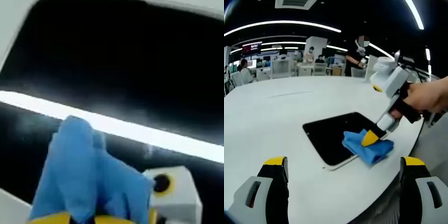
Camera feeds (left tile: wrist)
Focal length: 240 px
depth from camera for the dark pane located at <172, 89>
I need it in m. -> About 0.144 metres
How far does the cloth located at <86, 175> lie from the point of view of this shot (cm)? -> About 11.1 centimetres
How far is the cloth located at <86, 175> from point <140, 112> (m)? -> About 0.052 metres
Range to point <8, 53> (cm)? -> About 18.1 centimetres
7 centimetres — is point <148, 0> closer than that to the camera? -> No
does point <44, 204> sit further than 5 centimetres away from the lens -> Yes
